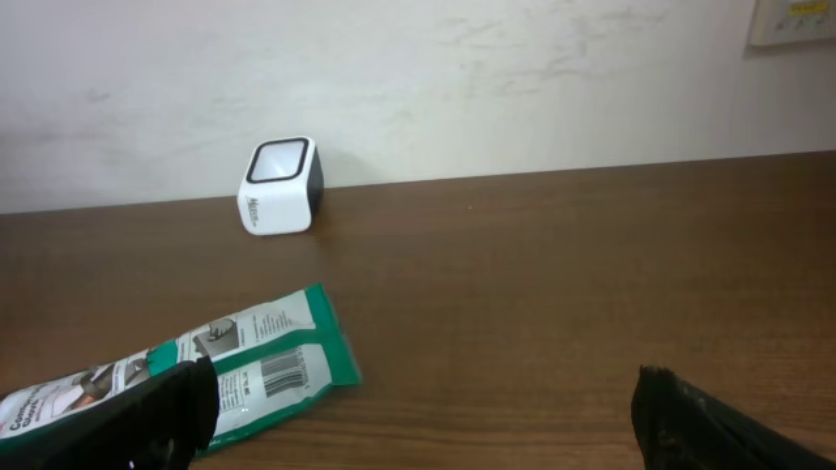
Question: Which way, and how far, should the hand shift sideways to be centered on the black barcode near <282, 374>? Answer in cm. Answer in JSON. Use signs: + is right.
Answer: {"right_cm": -9.7}

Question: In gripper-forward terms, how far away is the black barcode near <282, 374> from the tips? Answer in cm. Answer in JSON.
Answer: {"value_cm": 16.6}

